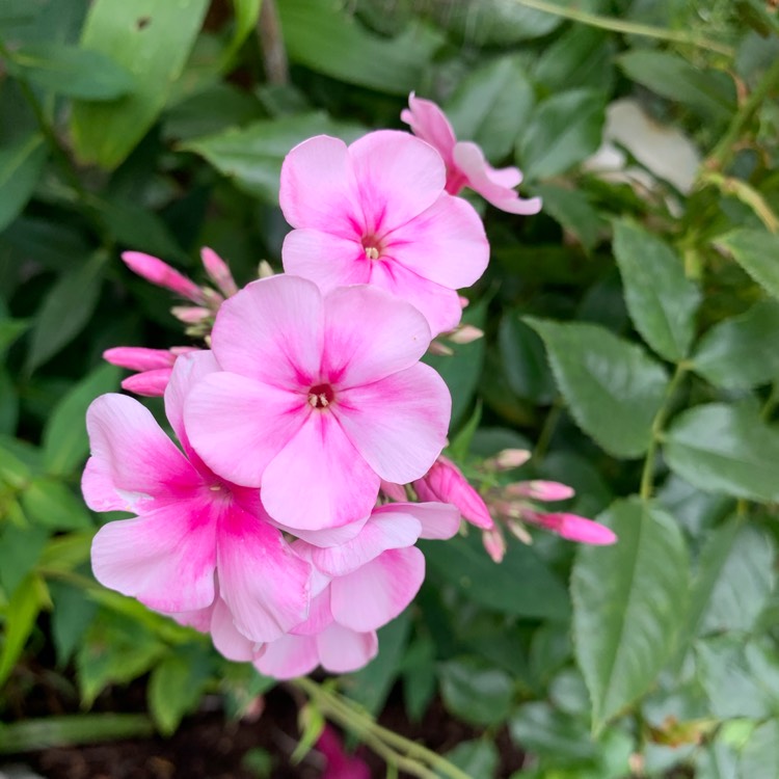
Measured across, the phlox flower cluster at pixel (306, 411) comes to 6.9 cm.
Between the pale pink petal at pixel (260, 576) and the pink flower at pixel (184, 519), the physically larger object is the pink flower.
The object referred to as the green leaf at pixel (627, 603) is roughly 3.9 cm long.
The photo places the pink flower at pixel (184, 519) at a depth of 14.5 cm.
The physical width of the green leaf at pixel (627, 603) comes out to 2.0 cm.
